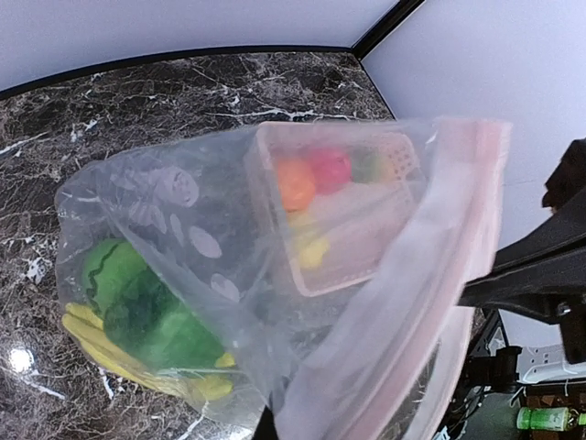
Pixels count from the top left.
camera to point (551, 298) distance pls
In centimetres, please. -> 11.2 centimetres
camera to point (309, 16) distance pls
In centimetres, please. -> 51.9 centimetres
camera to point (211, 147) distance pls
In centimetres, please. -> 38.1 centimetres
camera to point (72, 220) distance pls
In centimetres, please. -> 29.5 centimetres
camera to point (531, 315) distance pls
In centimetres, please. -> 11.8 centimetres
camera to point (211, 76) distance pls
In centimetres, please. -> 45.1 centimetres
